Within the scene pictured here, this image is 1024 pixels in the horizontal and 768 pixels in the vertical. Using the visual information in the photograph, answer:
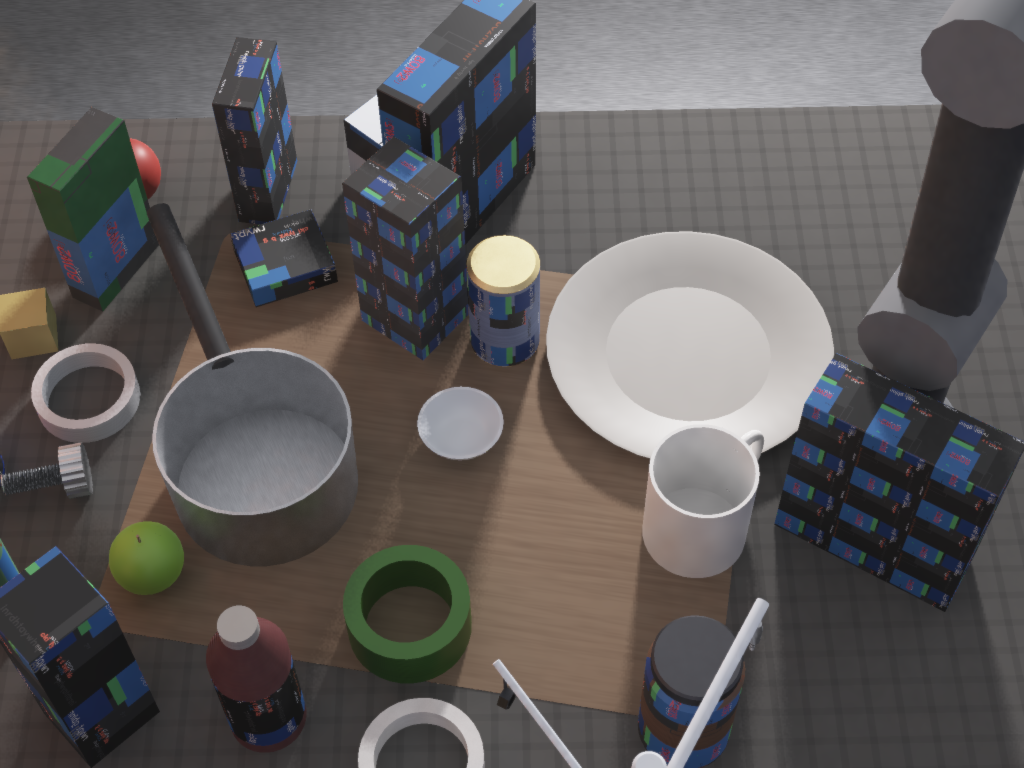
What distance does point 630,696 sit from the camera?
1366mm

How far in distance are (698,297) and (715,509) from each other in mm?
236

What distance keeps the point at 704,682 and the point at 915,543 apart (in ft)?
0.81

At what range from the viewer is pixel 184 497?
1367 mm

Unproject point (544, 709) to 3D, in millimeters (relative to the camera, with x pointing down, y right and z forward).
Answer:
(270, 27, 1361)

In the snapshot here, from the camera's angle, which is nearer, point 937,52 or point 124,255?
point 937,52

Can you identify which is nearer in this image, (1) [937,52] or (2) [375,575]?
(1) [937,52]

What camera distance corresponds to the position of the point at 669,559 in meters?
1.41

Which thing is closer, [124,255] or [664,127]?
[124,255]

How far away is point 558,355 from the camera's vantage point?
153.9 centimetres

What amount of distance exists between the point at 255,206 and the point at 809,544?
0.64m

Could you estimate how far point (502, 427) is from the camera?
148.7 centimetres

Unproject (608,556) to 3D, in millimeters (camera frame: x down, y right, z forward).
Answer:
(151, 85, 1440)

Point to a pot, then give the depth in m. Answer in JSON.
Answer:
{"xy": [251, 438], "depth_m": 1.507}

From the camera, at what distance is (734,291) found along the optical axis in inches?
62.76

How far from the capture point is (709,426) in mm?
1389

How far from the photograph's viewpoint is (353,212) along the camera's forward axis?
144.4 cm

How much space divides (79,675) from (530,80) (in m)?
0.71
